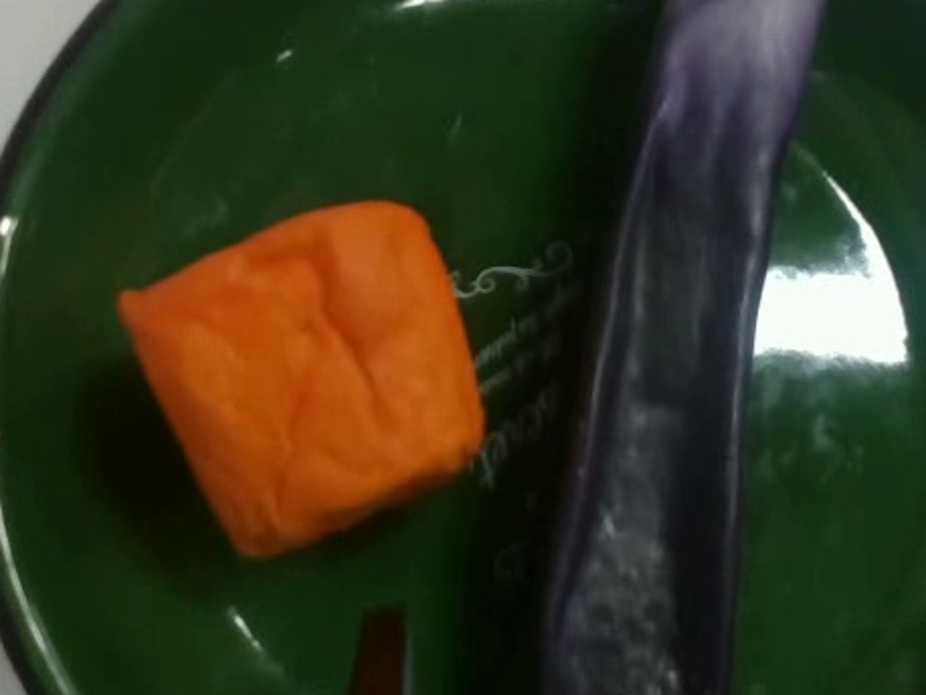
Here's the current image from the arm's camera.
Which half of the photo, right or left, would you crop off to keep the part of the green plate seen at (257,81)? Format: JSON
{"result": "right"}

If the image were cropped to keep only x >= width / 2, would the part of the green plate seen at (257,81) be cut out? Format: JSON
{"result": "yes"}

